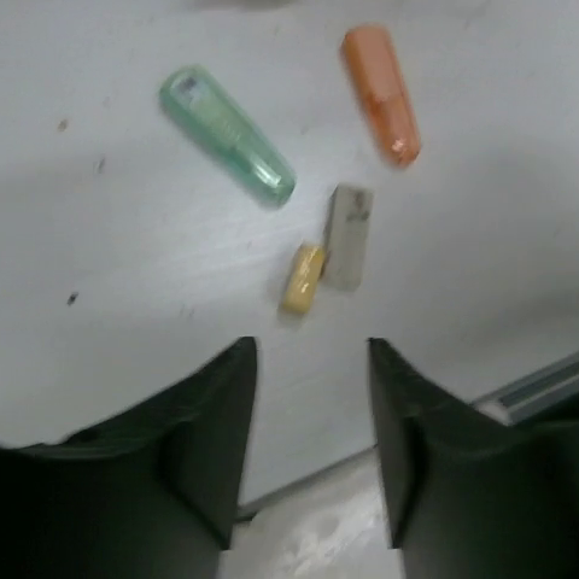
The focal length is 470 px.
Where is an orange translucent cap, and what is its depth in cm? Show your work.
Location: (368, 51)
Edge pixels: (360, 26), (404, 165)
Size in pixels = √((404 - 360)² + (165 - 26)²) = 146 px
Actual size ≈ 8.6 cm
Distance from the camera = focal length × actual size / size in pixels = 470 × 8.6 / 146 = 27.7 cm
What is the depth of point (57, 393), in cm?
21.4
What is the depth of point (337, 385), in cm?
24.5
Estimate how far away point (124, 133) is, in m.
0.243
